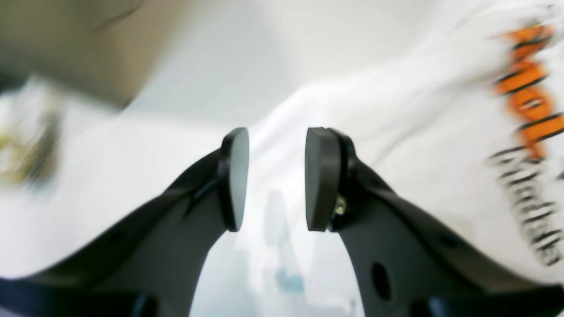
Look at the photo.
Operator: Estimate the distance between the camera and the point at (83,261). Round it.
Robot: Approximately 5 cm
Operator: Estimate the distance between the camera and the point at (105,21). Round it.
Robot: Approximately 27 cm
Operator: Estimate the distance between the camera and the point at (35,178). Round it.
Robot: Approximately 25 cm
